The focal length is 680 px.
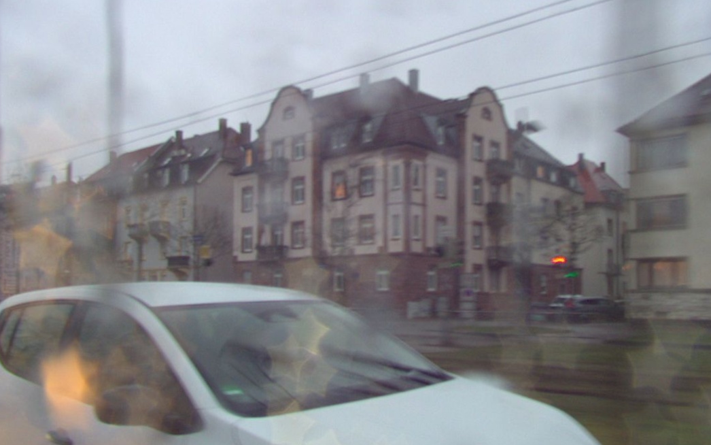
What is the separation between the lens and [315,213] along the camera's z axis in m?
52.3

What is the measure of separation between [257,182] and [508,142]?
69.6 ft

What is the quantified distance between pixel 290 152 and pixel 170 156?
23.4 meters

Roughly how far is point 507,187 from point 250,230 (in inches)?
862

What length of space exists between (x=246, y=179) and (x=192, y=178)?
8.75 m

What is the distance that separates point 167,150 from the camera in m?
77.8

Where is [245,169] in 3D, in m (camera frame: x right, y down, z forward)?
(-9.49, -4.42, 59.16)

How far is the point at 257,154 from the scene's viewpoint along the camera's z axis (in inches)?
2257

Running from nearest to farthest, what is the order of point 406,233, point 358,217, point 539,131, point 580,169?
point 539,131 → point 406,233 → point 358,217 → point 580,169

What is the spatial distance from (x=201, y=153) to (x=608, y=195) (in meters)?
43.7

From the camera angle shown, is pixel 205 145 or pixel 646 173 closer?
pixel 646 173

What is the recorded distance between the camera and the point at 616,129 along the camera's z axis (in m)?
37.2

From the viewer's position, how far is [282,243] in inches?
2147

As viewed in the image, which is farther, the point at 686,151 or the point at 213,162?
the point at 213,162

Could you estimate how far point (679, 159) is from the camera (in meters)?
40.6

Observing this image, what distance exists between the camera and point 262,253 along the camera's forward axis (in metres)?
55.0

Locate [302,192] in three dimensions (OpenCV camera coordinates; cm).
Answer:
(-427, -229, 5504)

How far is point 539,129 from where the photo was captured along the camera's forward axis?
1943 centimetres

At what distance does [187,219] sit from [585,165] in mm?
46019

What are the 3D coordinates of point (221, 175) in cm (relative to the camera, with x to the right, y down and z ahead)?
(-1284, -434, 6552)

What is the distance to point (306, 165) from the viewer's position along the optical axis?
175 ft

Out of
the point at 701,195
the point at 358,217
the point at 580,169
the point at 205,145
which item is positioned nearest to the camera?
the point at 701,195

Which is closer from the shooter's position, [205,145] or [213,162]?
[213,162]
